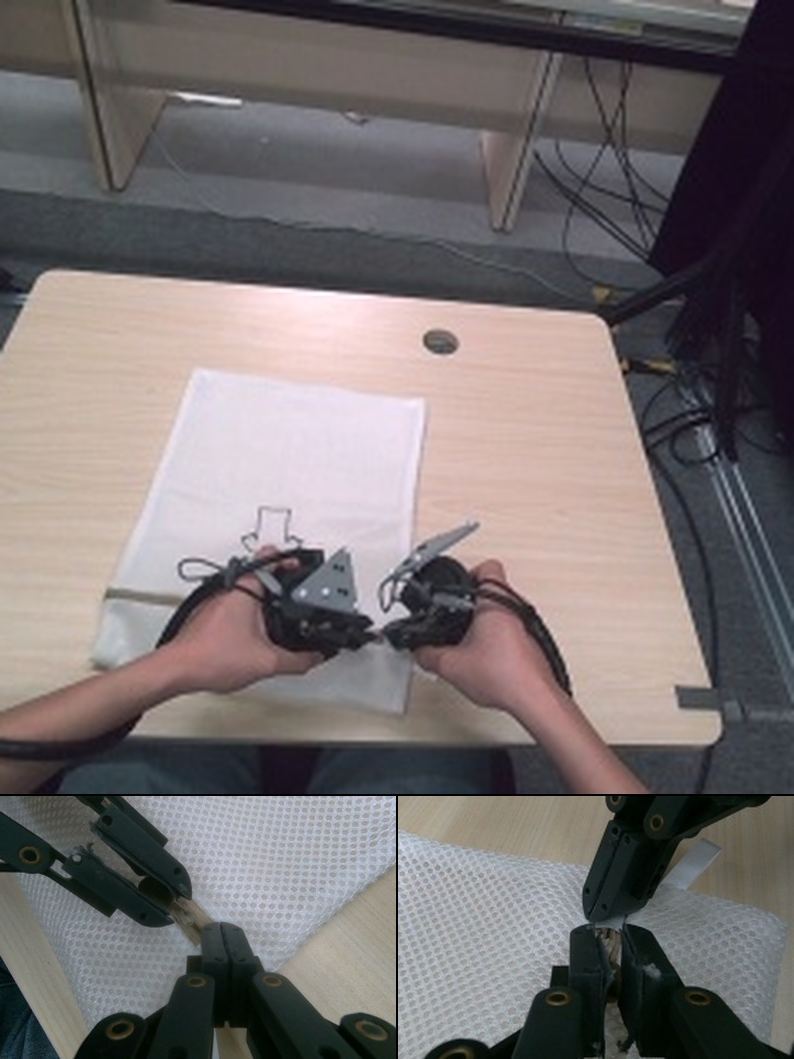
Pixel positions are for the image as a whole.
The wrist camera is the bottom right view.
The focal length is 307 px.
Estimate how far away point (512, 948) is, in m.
0.131
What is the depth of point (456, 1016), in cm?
11.8
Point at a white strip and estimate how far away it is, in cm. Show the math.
Position in the image: (697, 865)
Opposite edges: (681, 858), (700, 874)
Size in pixels = √((700 − 681)² + (874 − 858)²) = 25 px
Real size ≈ 1.2 cm
Distance = focal length × real size ÷ size in pixels = 307 × 1.2 ÷ 25 = 14.7 cm
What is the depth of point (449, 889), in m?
0.145
